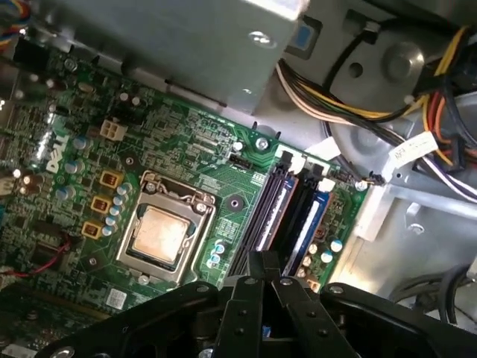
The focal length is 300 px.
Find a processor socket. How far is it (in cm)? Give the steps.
Position in the image: (162, 237)
Endpoints: (151, 281), (183, 183)
Apparent size = √((183 − 151)² + (281 − 183)²) = 103 px
Physical size ≈ 7.1 cm
Distance = focal length × physical size / apparent size = 300 × 7.1 / 103 = 20.7 cm
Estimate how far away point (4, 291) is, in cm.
19.3
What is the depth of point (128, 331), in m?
0.084
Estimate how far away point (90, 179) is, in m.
0.196
